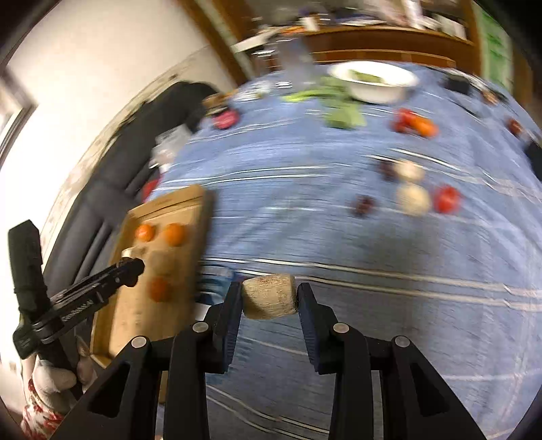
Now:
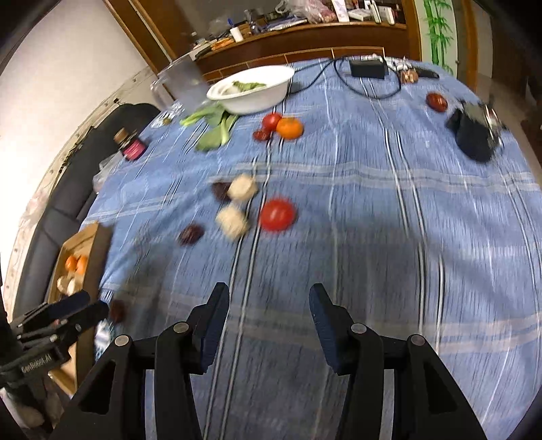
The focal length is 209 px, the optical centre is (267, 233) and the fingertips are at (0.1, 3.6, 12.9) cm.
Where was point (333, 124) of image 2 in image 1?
[458, 132]
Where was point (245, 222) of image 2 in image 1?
[428, 202]
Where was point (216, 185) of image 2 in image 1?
[378, 164]
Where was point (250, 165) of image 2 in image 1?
[402, 152]
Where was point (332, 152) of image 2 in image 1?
[467, 157]
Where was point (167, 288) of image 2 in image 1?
[347, 261]
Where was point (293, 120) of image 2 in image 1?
[426, 120]
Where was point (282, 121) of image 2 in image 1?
[418, 118]
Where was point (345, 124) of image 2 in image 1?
[471, 135]
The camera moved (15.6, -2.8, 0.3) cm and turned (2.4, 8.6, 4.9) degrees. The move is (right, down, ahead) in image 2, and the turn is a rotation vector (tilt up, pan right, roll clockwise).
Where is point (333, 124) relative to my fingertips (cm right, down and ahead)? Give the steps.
Match in image 1: (458, 132)
Lens distortion: too large to triangulate
Depth ≈ 20.7 cm
Right of the camera ≈ 7.6 cm
Down from the camera ≈ -12.5 cm
Offset = (right, down, depth) - fingertips = (7.6, -12.5, 20.7) - (0.1, 3.6, 12.9) = (7.5, -16.1, 7.8) cm
Between the fingers? no
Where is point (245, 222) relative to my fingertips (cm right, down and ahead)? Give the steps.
Match in image 1: (428, 202)
Lens distortion: too large to triangulate
Depth ≈ 18.6 cm
Right of the camera = (x - centre x) * depth / focal length = (245 - 267) * 18.6 / 209 = -2.0 cm
Down from the camera = (y - centre y) * depth / focal length = (222 - 233) * 18.6 / 209 = -1.0 cm
Offset = (right, down, depth) - fingertips = (-2.0, -1.0, 18.6) - (0.1, 3.6, 12.9) = (-2.1, -4.6, 5.7) cm
Between the fingers? no
